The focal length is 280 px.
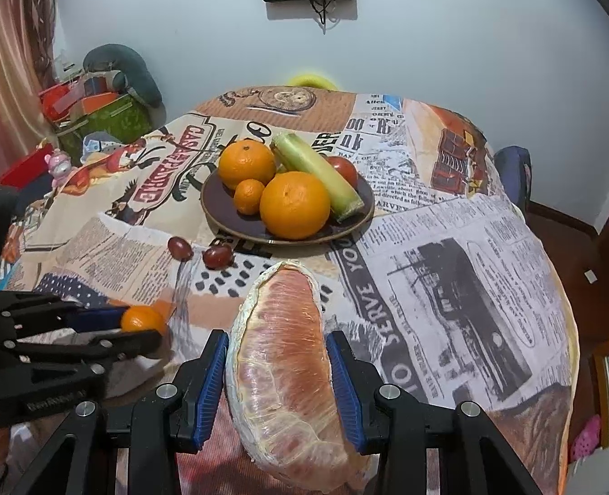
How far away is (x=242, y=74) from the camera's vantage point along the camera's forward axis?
1.208 m

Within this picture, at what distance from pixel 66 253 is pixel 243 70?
1.305 meters

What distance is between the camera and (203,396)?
2.77 inches

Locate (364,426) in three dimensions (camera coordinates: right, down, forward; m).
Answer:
(0.018, 0.048, 0.063)

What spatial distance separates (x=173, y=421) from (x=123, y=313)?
0.469 feet

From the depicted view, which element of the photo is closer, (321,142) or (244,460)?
(244,460)

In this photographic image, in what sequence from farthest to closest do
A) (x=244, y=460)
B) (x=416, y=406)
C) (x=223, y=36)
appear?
1. (x=223, y=36)
2. (x=244, y=460)
3. (x=416, y=406)

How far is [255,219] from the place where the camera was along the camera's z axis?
285mm

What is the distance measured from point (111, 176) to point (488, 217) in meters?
0.540

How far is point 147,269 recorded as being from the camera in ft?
0.788

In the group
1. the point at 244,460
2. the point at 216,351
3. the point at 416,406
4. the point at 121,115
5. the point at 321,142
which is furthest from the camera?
the point at 121,115

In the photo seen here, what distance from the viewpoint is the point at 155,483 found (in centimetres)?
3.6

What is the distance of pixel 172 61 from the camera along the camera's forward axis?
3.820 ft

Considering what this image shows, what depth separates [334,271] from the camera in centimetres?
24.6

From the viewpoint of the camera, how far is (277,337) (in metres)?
0.107

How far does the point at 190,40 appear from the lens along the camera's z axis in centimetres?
108.1

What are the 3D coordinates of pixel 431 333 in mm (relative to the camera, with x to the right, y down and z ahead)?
(105, 67, 204)

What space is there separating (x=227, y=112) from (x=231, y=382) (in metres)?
0.564

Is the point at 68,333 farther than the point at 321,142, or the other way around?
the point at 321,142

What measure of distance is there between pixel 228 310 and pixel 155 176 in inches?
10.50

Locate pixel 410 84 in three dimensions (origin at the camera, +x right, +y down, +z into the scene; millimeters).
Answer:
(513, -770, 1088)

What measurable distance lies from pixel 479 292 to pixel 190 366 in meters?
0.254

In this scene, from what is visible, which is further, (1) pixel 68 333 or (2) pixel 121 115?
(2) pixel 121 115
